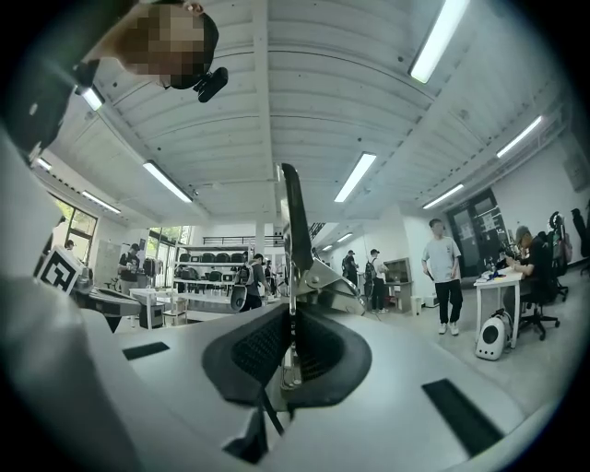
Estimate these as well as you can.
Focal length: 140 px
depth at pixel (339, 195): 235.3 centimetres
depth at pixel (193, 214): 345.5 centimetres
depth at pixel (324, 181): 257.6 centimetres
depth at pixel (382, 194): 299.9 centimetres
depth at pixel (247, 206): 340.2 centimetres
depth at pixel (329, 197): 317.9 centimetres
